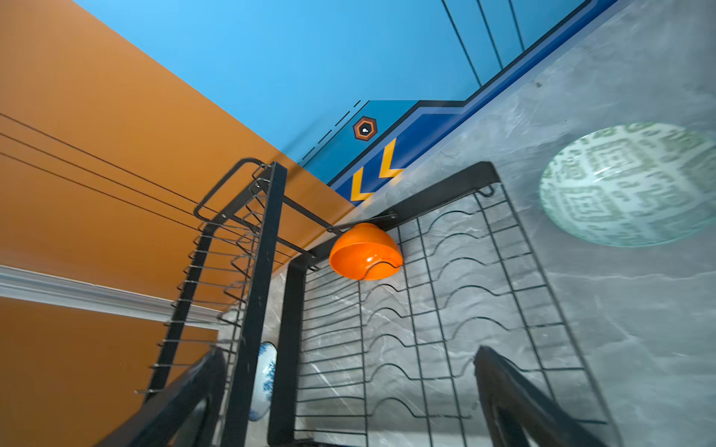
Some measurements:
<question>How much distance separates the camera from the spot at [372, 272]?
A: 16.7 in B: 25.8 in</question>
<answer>A</answer>
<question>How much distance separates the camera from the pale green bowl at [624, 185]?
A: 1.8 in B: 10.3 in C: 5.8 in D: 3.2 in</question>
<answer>B</answer>
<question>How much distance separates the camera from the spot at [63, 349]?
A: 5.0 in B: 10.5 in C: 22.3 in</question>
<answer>C</answer>
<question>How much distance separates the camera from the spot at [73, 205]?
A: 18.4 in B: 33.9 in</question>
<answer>A</answer>
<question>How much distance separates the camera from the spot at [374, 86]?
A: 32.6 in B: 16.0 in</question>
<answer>B</answer>
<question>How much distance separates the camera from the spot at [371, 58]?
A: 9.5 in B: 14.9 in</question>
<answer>B</answer>
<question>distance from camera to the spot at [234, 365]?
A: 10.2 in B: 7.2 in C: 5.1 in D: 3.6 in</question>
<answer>B</answer>
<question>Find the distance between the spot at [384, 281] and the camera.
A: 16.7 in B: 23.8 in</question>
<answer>A</answer>
